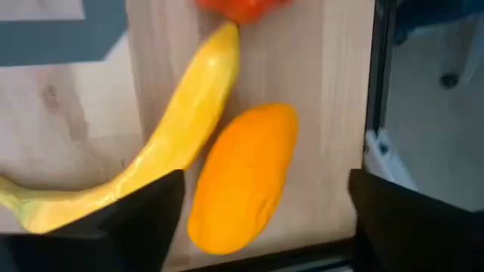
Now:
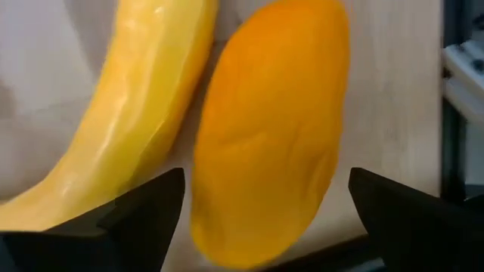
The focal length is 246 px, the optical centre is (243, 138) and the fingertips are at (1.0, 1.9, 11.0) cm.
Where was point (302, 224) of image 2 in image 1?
[252, 235]
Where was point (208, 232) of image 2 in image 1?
[199, 229]
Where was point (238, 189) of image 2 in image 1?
[221, 208]
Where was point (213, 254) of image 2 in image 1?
[201, 243]
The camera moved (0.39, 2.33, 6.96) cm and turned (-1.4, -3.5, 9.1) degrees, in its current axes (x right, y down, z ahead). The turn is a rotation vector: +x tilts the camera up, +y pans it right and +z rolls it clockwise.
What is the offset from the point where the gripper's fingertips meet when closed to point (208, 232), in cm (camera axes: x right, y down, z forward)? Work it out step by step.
Match in image 1: (199, 229)
Lens distortion: small
Corrected for the turn = (199, 229) rotated by (1.4, 3.5, -9.1) degrees = (229, 226)
Parallax in x = 229 - 208 = 21 px
Pixels from centre = 229 - 243 = -14 px
Depth = (focal length * move right - pixels from centre * move ahead) / parallax = (246 * 0.39 - (-14) * 6.96) / 21 = (95.94 - (-97.44)) / 21 = 193.38 / 21 = 9.2 cm
Right of the camera = (x - centre x) * depth / focal length = (208 - 243) * 9.2 / 246 = -1.3 cm
Down from the camera = (y - centre y) * depth / focal length = (232 - 138) * 9.2 / 246 = 3.5 cm
Offset = (right, down, depth) - fingertips = (-1.3, 3.5, 9.2) - (1.0, 1.9, 11.0) = (-2.3, 1.6, -1.8) cm
If I closed now, would that point be between the fingertips? maybe
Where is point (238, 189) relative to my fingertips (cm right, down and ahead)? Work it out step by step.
Match in image 1: (221, 208)
Lens distortion: small
Corrected for the turn = (221, 208) rotated by (1.4, 3.5, -9.1) degrees = (247, 203)
Parallax in y = 203 - 189 = 14 px
Pixels from centre = 203 - 138 = 65 px
Depth = (focal length * move down - pixels from centre * move ahead) / parallax = (246 * 2.33 - 65 * 6.96) / 14 = (573.18 - 452.4) / 14 = 120.78 / 14 = 8.6 cm
Right of the camera = (x - centre x) * depth / focal length = (238 - 243) * 8.6 / 246 = -0.2 cm
Down from the camera = (y - centre y) * depth / focal length = (189 - 138) * 8.6 / 246 = 1.8 cm
Offset = (right, down, depth) - fingertips = (-0.2, 1.8, 8.6) - (1.0, 1.9, 11.0) = (-1.2, -0.1, -2.4) cm
If I closed now, would that point be between the fingertips? yes
